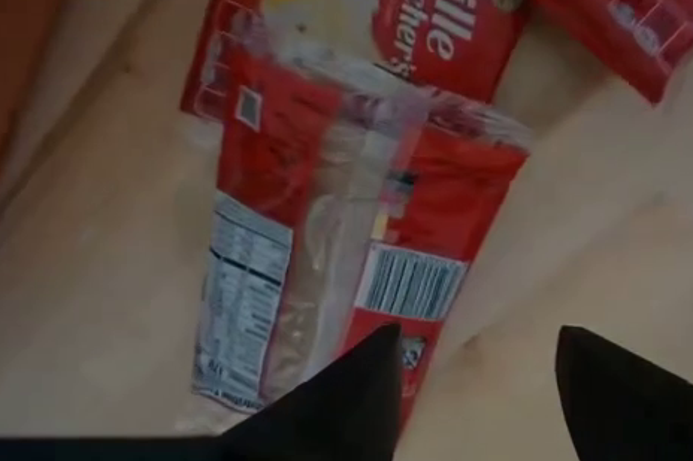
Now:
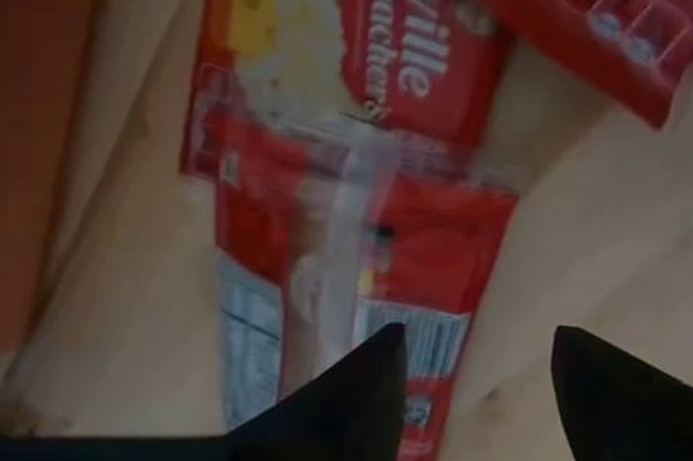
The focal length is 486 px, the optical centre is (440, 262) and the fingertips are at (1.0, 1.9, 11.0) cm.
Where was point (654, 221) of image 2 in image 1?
[628, 186]
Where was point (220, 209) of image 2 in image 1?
[228, 150]
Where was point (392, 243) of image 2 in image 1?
[410, 191]
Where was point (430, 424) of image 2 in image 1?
[419, 367]
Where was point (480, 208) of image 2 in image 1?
[494, 163]
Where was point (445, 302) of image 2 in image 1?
[450, 249]
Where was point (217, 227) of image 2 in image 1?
[221, 168]
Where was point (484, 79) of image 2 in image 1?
[502, 50]
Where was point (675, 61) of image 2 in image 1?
[673, 52]
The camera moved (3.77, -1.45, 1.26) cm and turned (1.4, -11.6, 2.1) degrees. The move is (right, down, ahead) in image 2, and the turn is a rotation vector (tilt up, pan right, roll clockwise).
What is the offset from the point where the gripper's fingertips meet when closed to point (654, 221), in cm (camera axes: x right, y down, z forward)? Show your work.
Same point in image 1: (628, 186)
Lens distortion: small
With the camera's turn undone = (628, 186) rotated by (-1.4, 11.6, -2.1) degrees = (748, 181)
Parallax in x = 748 - 654 = 94 px
Pixels from centre = 748 - 440 = 308 px
Depth = (focal length × move right - pixels from centre × move ahead) / parallax = (486 × 3.77 - 308 × 1.26) / 94 = (1832.22 - 388.08) / 94 = 1444.14 / 94 = 15.4 cm
Right of the camera = (x - centre x) × depth / focal length = (654 - 440) × 15.4 / 486 = 6.8 cm
Down from the camera = (y - centre y) × depth / focal length = (221 - 262) × 15.4 / 486 = -1.3 cm
From the fingertips = (right, down, depth) - fingertips = (6.8, -1.3, 15.4) - (1.0, 1.9, 11.0) = (5.8, -3.2, 4.4) cm
Would the fingertips close on that exact spot? no
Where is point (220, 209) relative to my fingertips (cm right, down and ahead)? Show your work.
Same point in image 1: (228, 150)
Lens distortion: small
With the camera's turn undone = (228, 150) rotated by (-1.4, 11.6, -2.1) degrees = (334, 175)
Parallax in x = 334 - 220 = 114 px
Pixels from centre = 334 - 440 = -106 px
Depth = (focal length × move right - pixels from centre × move ahead) / parallax = (486 × 3.77 - (-106) × 1.26) / 114 = (1832.22 - (-133.56)) / 114 = 1965.78 / 114 = 17.2 cm
Right of the camera = (x - centre x) × depth / focal length = (220 - 440) × 17.2 / 486 = -7.8 cm
Down from the camera = (y - centre y) × depth / focal length = (209 - 262) × 17.2 / 486 = -1.9 cm
From the fingertips = (right, down, depth) - fingertips = (-7.8, -1.9, 17.2) - (1.0, 1.9, 11.0) = (-8.8, -3.8, 6.2) cm
Would the fingertips close on that exact spot? no
